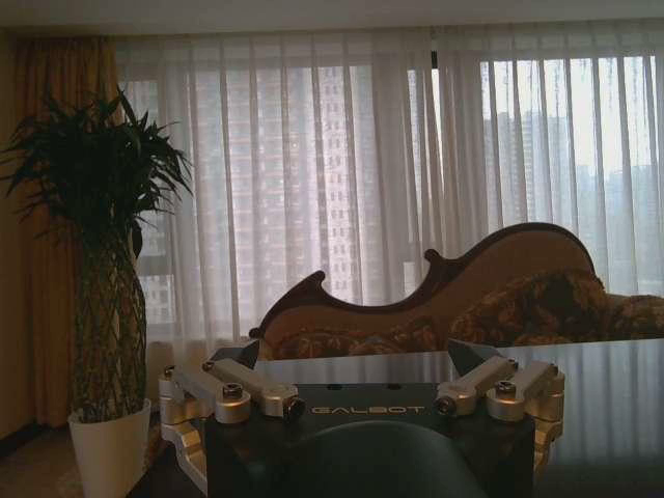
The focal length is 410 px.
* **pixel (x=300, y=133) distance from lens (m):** 2.53
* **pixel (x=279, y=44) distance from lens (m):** 2.51
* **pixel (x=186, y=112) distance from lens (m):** 2.51
